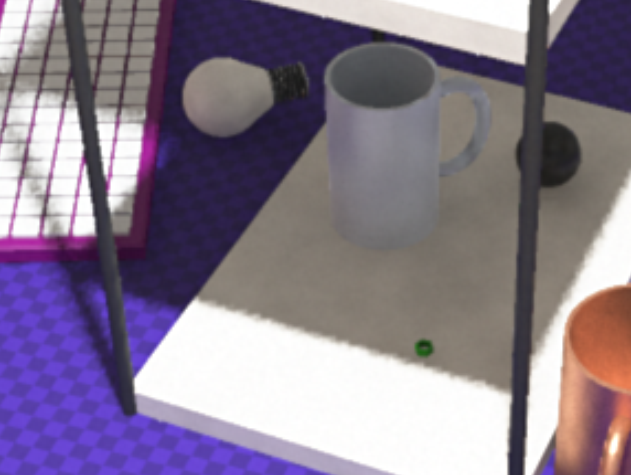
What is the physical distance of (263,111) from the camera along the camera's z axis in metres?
1.274

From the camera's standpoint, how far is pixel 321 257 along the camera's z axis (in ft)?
3.814

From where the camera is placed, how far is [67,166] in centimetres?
124.0

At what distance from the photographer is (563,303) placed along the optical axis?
44.20 inches

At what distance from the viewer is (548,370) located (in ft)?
3.548

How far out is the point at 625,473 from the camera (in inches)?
38.34

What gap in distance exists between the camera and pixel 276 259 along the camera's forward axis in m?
1.163
